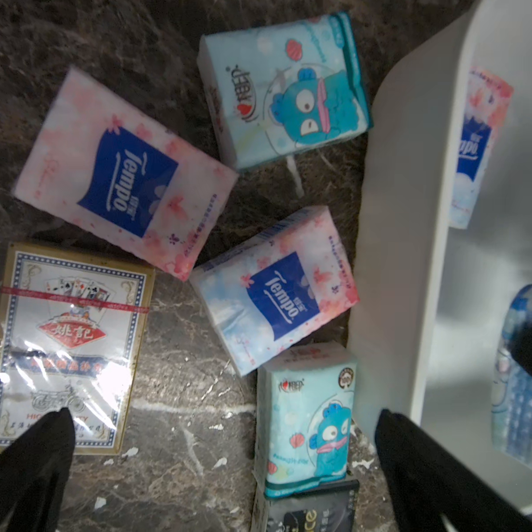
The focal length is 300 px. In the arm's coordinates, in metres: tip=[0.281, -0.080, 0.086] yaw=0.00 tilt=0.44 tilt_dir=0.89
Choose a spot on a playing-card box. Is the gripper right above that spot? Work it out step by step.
Playing-card box: at (72, 350)
Spot straight below the gripper: (193, 338)
Offset right in the picture ≈ -0.057 m
Offset up in the picture ≈ 0.008 m (as if seen from straight overhead; perspective puts the point's pixel below the landing spot)
Picture right, in the arm's axes = (cos(yaw), sin(yaw)) = (cos(0.00), sin(0.00)) = (1.000, 0.000)
Picture up, in the arm's axes = (-sin(yaw), cos(yaw)) = (0.000, 1.000)
Move = offset right × picture right + offset up × picture up = -0.057 × (1.000, 0.000) + 0.008 × (0.000, 1.000) = (-0.057, 0.008) m
Goal = tip + move = (0.281, -0.080) + (-0.057, 0.008) = (0.224, -0.072) m
Length of the move = √((-0.057)² + 0.008²) = 0.058 m
Lined up (within 0.02 m)? 0.058 ≥ 0.02, so no
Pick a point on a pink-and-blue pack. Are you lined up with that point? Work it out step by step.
Pink-and-blue pack: at (274, 290)
Spot straight below the gripper: (193, 338)
Offset right in the picture ≈ 0.034 m
Offset up in the picture ≈ 0.030 m
Picture right, in the arm's axes = (cos(yaw), sin(yaw)) = (cos(0.00), sin(0.00)) = (1.000, 0.000)
Picture up, in the arm's axes = (-sin(yaw), cos(yaw)) = (0.000, 1.000)
Move = offset right × picture right + offset up × picture up = 0.034 × (1.000, 0.000) + 0.030 × (0.000, 1.000) = (0.034, 0.030) m
Goal = tip + move = (0.281, -0.080) + (0.034, 0.030) = (0.315, -0.050) m
Length of the move = √(0.034² + 0.030²) = 0.045 m
Lined up (within 0.02 m)? 0.045 ≥ 0.02, so no
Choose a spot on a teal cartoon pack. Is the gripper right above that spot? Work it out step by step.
Teal cartoon pack: at (287, 87)
Spot straight below the gripper: (193, 338)
Offset right in the picture ≈ 0.038 m
Offset up in the picture ≈ 0.114 m
Picture right, in the arm's axes = (cos(yaw), sin(yaw)) = (cos(0.00), sin(0.00)) = (1.000, 0.000)
Picture up, in the arm's axes = (-sin(yaw), cos(yaw)) = (0.000, 1.000)
Move = offset right × picture right + offset up × picture up = 0.038 × (1.000, 0.000) + 0.114 × (0.000, 1.000) = (0.038, 0.114) m
Goal = tip + move = (0.281, -0.080) + (0.038, 0.114) = (0.319, 0.034) m
Length of the move = √(0.038² + 0.114²) = 0.120 m
Lined up (within 0.02 m)? 0.120 ≥ 0.02, so no
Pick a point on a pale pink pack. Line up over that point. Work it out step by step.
Pale pink pack: at (126, 170)
Spot straight below the gripper: (193, 338)
Offset right in the picture ≈ -0.031 m
Offset up in the picture ≈ 0.079 m
Picture right, in the arm's axes = (cos(yaw), sin(yaw)) = (cos(0.00), sin(0.00)) = (1.000, 0.000)
Picture up, in the arm's axes = (-sin(yaw), cos(yaw)) = (0.000, 1.000)
Move = offset right × picture right + offset up × picture up = -0.031 × (1.000, 0.000) + 0.079 × (0.000, 1.000) = (-0.031, 0.079) m
Goal = tip + move = (0.281, -0.080) + (-0.031, 0.079) = (0.250, -0.001) m
Length of the move = √((-0.031)² + 0.079²) = 0.085 m
Lined up before moving (within 0.02 m)? 0.085 ≥ 0.02, so no
